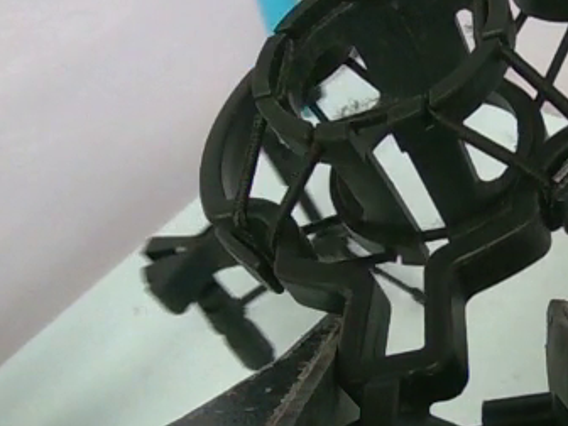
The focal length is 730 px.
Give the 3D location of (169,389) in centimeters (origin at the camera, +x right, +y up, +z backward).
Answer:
(-10.1, -16.5, -71.9)

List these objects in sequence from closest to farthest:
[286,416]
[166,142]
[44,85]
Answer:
1. [286,416]
2. [44,85]
3. [166,142]

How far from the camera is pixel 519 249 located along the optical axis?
11.4cm

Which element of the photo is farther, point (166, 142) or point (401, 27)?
point (166, 142)

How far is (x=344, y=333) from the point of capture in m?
0.118

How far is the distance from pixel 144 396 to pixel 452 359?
65.4 cm

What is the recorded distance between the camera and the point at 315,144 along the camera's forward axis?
0.137 meters

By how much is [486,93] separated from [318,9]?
0.046 metres

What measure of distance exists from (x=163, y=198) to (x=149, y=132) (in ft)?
0.286

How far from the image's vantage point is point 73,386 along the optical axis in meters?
0.781

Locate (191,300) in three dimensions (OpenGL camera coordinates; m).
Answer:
(-0.054, -0.054, -0.474)

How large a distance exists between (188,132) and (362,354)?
0.860m

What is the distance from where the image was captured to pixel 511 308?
0.603 m

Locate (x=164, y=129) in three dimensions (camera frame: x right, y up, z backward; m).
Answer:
(-0.136, 0.100, -0.937)

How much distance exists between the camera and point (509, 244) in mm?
113

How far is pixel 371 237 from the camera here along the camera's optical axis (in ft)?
0.461

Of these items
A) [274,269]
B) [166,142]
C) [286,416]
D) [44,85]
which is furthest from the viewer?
[166,142]

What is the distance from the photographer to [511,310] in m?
0.603

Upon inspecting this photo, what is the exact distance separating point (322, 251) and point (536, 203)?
42mm

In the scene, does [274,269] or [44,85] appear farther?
[44,85]

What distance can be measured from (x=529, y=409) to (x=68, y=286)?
88.3cm

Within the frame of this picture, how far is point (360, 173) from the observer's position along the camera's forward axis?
0.138m
